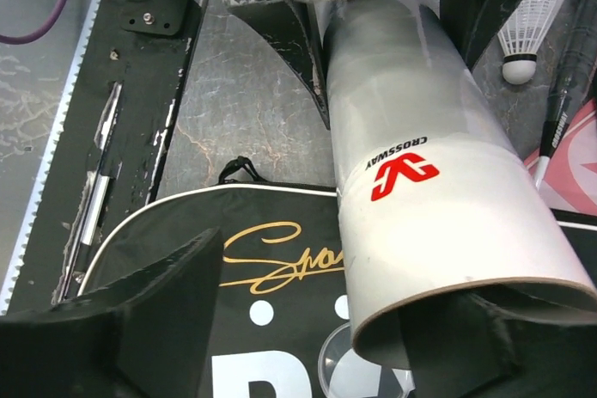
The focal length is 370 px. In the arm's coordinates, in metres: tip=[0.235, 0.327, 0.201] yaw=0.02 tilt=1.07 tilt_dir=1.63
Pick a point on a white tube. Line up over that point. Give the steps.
White tube: pixel (451, 229)
Spot straight below the gripper: (322, 248)
Error right in the picture ~ 0.041 m
Error up in the picture ~ -0.003 m
Picture right, in the arm's axes = (cos(yaw), sin(yaw)) = (cos(0.02), sin(0.02)) = (1.000, 0.020)
Picture up, in the arm's axes = (-sin(yaw), cos(yaw)) = (-0.020, 1.000)
Move = error right * picture right + error up * picture up = 0.041 * (1.000, 0.020) + (-0.003) * (-0.020, 1.000) = (0.041, -0.002) m
New position = tip + move = (0.235, 0.327) + (0.041, -0.002) = (0.276, 0.325) m
Distance to move = sqrt(0.041**2 + (-0.002)**2) = 0.041 m
Already lined up (within 0.02 m)? 0.041 >= 0.02, so no
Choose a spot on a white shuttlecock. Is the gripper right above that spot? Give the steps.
White shuttlecock: pixel (521, 33)
Spot straight below the gripper: (322, 248)
Error right in the picture ~ 0.174 m
Error up in the picture ~ 0.183 m
Picture right, in the arm's axes = (cos(yaw), sin(yaw)) = (cos(0.02), sin(0.02)) = (1.000, 0.020)
Picture up, in the arm's axes = (-sin(yaw), cos(yaw)) = (-0.020, 1.000)
Move = error right * picture right + error up * picture up = 0.174 * (1.000, 0.020) + 0.183 * (-0.020, 1.000) = (0.170, 0.186) m
New position = tip + move = (0.235, 0.327) + (0.170, 0.186) = (0.405, 0.513) m
Distance to move = sqrt(0.170**2 + 0.186**2) = 0.252 m
Lined up (within 0.02 m)? 0.252 >= 0.02, so no
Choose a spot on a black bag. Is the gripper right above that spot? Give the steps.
Black bag: pixel (279, 312)
Spot straight below the gripper: (322, 248)
Error right in the picture ~ -0.034 m
Error up in the picture ~ -0.048 m
Picture right, in the arm's axes = (cos(yaw), sin(yaw)) = (cos(0.02), sin(0.02)) = (1.000, 0.020)
Picture up, in the arm's axes = (-sin(yaw), cos(yaw)) = (-0.020, 1.000)
Move = error right * picture right + error up * picture up = -0.034 * (1.000, 0.020) + (-0.048) * (-0.020, 1.000) = (-0.033, -0.049) m
New position = tip + move = (0.235, 0.327) + (-0.033, -0.049) = (0.202, 0.278) m
Distance to move = sqrt((-0.033)**2 + (-0.049)**2) = 0.059 m
Lined up (within 0.02 m)? 0.059 >= 0.02, so no
